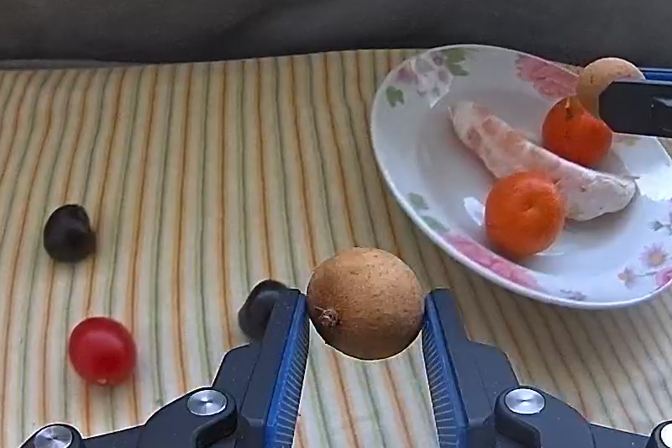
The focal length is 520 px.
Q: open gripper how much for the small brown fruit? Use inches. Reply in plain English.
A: The small brown fruit has a width of 0.9 inches.
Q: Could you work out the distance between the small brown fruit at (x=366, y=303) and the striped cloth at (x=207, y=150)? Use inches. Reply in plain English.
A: The small brown fruit and the striped cloth sit about 6.1 inches from each other.
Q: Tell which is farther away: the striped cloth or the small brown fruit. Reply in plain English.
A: Checking the striped cloth against the small brown fruit, the farther from the camera turns out to be the striped cloth.
